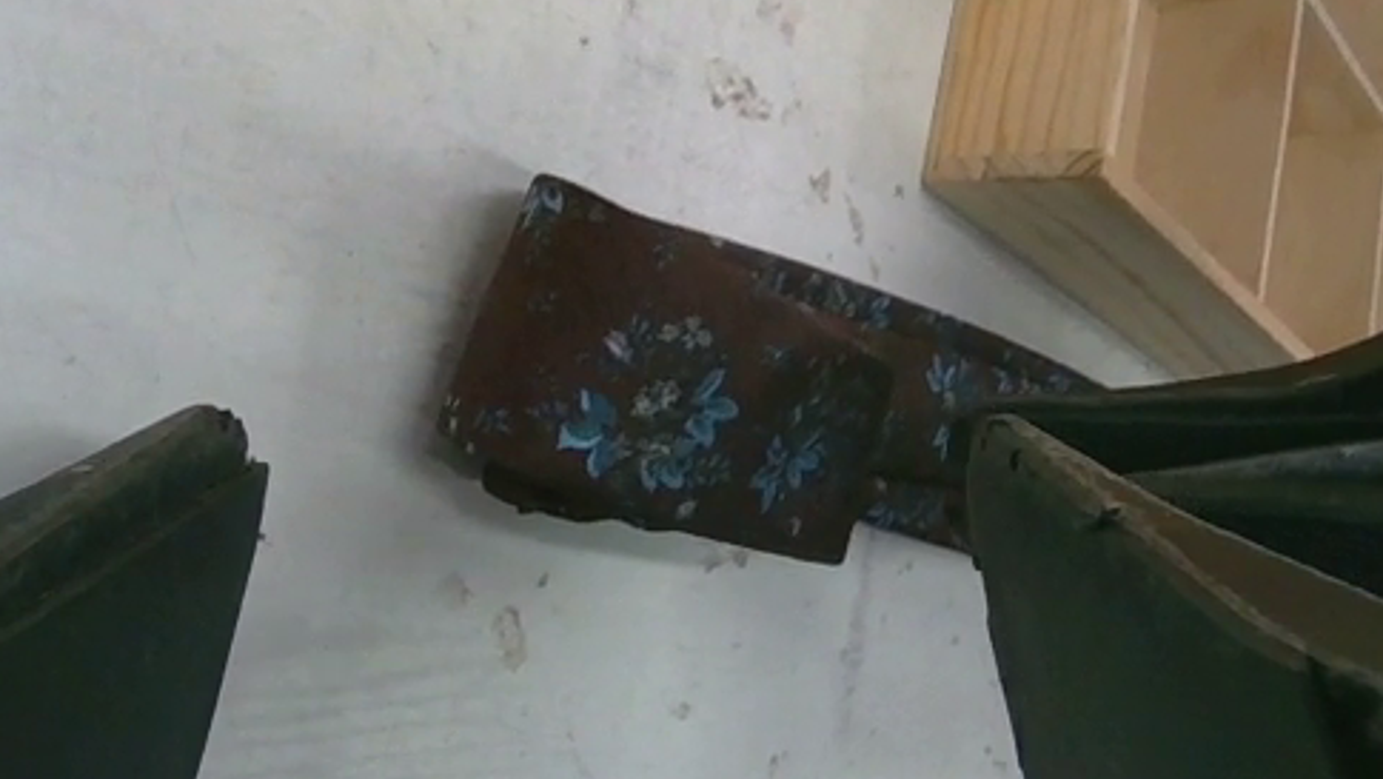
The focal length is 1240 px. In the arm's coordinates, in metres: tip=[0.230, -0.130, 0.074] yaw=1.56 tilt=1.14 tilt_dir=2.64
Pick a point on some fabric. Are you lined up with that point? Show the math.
Fabric: at (708, 392)
Spot straight below the gripper: (309, 411)
Error right in the picture ≈ 0.055 m
Error up in the picture ≈ 0.003 m
Picture right, in the arm's axes = (cos(yaw), sin(yaw)) = (cos(1.56), sin(1.56)) = (0.011, 1.000)
Picture up, in the arm's axes = (-sin(yaw), cos(yaw)) = (-1.000, 0.011)
Move = error right * picture right + error up * picture up = 0.055 * (0.011, 1.000) + 0.003 * (-1.000, 0.011) = (-0.002, 0.055) m
Target = tip + move = (0.230, -0.130) + (-0.002, 0.055) = (0.228, -0.075) m
Distance to move = sqrt((-0.002)^2 + 0.055^2) = 0.055 m
Lined up (within 0.02 m)? 0.055 >= 0.02, so no
